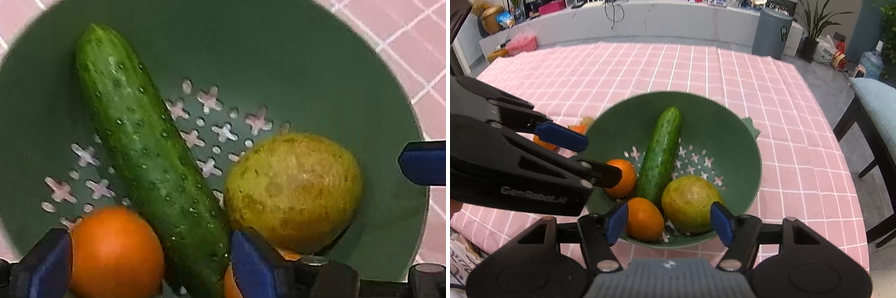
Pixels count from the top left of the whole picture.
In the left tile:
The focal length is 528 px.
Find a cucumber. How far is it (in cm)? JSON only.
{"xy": [149, 159], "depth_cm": 23.6}
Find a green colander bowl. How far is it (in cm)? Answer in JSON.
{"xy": [290, 38], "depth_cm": 27.6}
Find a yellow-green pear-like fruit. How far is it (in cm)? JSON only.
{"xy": [294, 190], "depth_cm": 22.1}
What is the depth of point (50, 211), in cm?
24.9
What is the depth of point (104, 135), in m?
0.248
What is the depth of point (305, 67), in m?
0.278
